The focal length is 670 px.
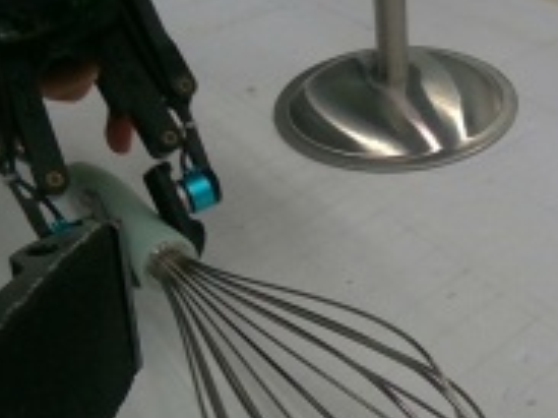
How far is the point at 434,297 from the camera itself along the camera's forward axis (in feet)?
0.893

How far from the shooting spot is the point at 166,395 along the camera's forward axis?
0.258 metres

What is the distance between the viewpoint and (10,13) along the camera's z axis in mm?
233

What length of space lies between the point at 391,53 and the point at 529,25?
14.8cm

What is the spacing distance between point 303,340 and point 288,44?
0.282 metres

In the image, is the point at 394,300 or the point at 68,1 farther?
the point at 394,300

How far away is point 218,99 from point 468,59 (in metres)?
0.166

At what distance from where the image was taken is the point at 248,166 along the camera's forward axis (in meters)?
0.372

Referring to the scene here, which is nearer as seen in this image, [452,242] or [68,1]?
[68,1]

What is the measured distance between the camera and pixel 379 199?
1.082 feet

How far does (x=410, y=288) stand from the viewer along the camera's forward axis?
10.98 inches

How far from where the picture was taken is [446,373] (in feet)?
0.790

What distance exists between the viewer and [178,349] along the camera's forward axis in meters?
0.275

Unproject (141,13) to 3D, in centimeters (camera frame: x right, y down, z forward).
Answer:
(-5.0, -7.2, 25.6)

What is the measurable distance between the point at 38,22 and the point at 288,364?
150 millimetres

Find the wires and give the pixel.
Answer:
(343,413)

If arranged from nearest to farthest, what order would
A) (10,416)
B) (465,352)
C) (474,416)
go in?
(10,416) < (474,416) < (465,352)

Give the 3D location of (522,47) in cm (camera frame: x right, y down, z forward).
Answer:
(16.8, -11.2, 43.8)
